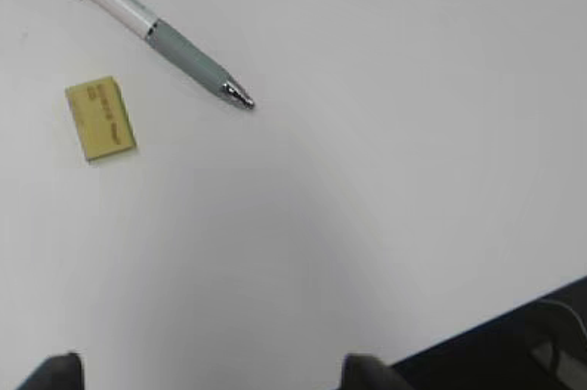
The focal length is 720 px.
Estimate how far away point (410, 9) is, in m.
0.325
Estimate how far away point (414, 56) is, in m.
0.324
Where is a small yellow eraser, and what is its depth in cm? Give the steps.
Location: (96, 105)
Opposite edges: (90, 83), (111, 153)
Size in pixels = √((111 - 90)² + (153 - 83)²) = 73 px
True size ≈ 3.1 cm
Depth = focal length × true size / size in pixels = 720 × 3.1 / 73 = 30.6 cm
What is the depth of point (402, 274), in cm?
32.0
